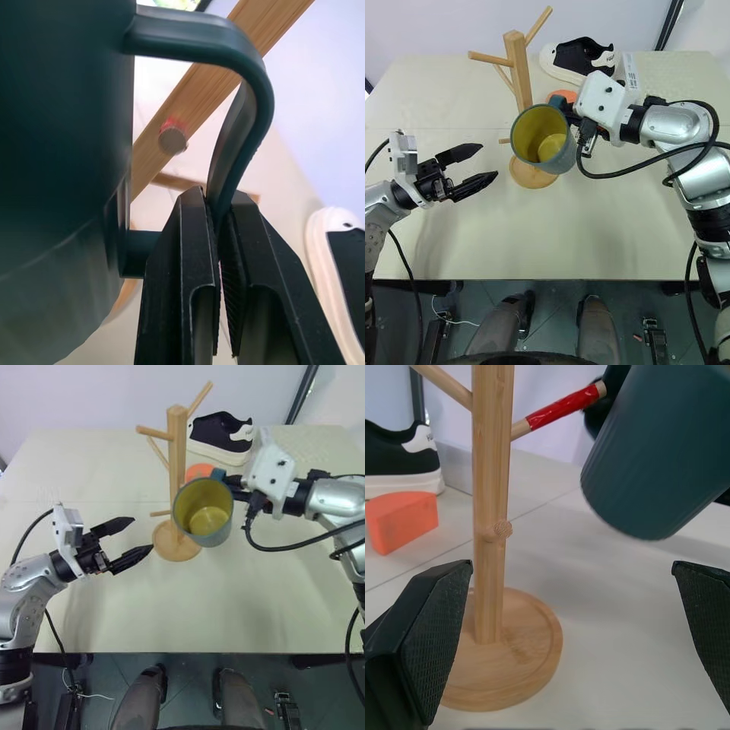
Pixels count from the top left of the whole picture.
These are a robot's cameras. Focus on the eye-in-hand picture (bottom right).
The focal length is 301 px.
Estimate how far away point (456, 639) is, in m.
0.09
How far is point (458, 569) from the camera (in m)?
0.09
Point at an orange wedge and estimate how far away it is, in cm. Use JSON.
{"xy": [400, 521], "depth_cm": 35.6}
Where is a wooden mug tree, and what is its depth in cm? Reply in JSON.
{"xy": [492, 518], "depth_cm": 18.2}
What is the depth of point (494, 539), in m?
0.19
